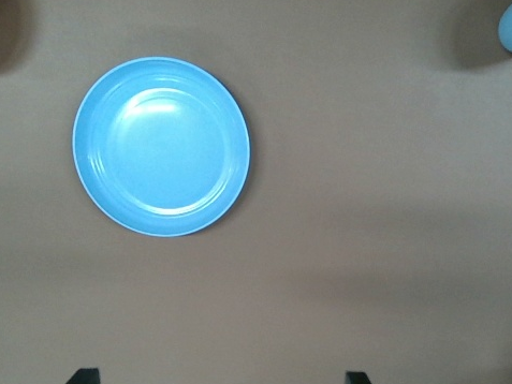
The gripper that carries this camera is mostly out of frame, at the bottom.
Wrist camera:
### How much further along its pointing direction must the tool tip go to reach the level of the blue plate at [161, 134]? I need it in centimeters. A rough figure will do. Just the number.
33

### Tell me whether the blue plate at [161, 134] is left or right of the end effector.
left

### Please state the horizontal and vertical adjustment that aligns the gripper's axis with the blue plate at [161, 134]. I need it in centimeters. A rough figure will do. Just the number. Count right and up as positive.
(-9, 13)

